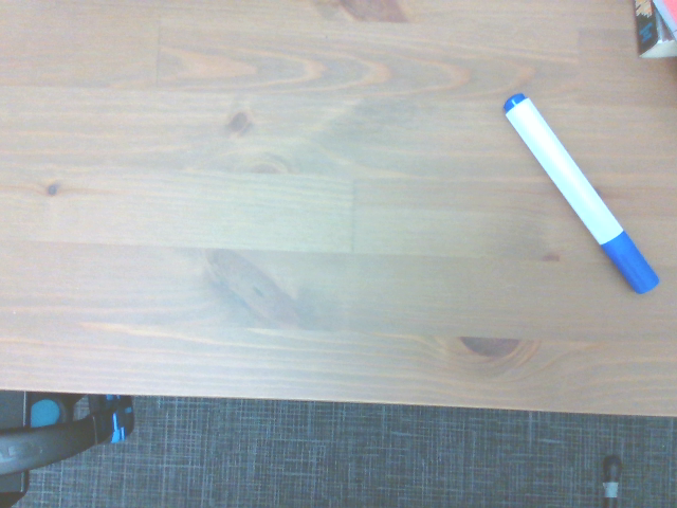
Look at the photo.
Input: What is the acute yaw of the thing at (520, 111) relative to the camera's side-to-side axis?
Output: roughly 55 degrees
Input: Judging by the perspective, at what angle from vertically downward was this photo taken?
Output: roughly 2 degrees
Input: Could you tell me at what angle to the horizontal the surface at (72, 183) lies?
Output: roughly 0 degrees
